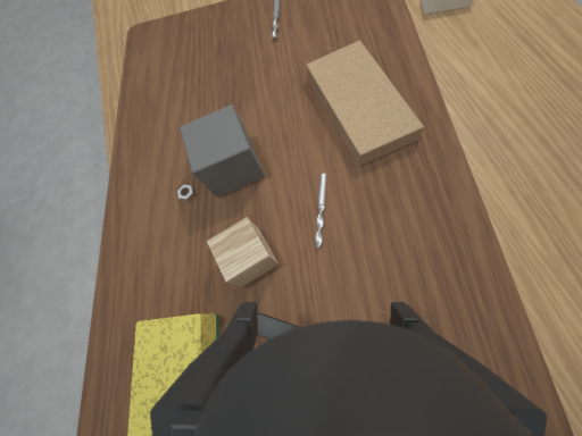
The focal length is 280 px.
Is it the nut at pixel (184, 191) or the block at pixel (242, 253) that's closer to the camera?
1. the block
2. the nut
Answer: 1
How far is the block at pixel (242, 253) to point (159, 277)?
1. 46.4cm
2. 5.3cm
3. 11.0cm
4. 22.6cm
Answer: 3
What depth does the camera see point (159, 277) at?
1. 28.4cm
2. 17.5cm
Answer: 1
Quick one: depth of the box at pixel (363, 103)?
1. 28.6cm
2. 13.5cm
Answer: 1
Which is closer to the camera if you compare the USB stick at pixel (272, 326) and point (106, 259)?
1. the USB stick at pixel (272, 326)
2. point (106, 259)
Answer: 1
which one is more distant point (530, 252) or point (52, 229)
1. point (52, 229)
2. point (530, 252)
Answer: 1
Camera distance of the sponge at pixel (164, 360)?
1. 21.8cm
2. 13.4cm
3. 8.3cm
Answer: 1
